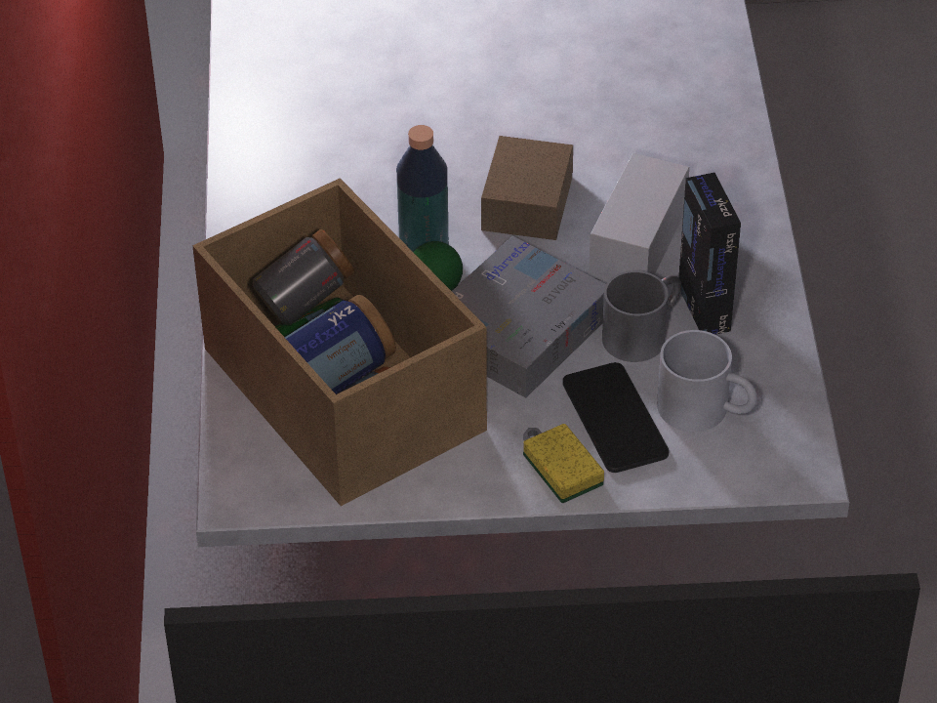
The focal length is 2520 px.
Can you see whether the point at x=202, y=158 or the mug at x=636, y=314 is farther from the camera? point at x=202, y=158
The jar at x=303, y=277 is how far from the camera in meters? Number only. 2.87
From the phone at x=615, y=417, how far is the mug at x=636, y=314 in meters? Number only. 0.12
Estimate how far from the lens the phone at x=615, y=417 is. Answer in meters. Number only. 2.90
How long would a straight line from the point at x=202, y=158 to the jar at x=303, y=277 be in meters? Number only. 1.78
